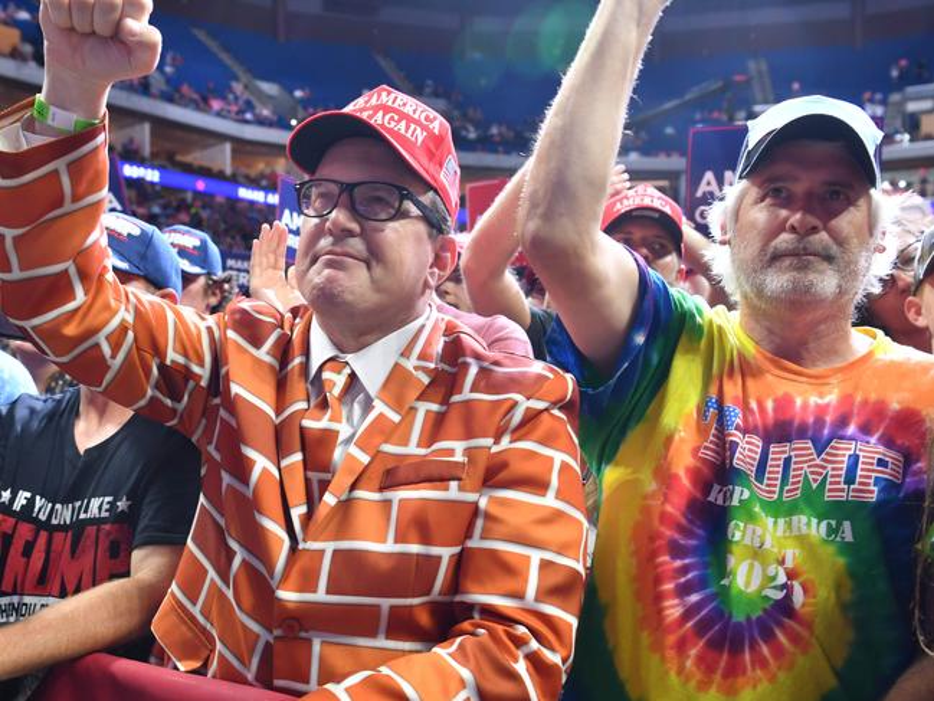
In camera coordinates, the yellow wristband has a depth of 1.4 meters.
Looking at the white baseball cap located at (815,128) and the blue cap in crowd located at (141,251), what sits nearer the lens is the white baseball cap.
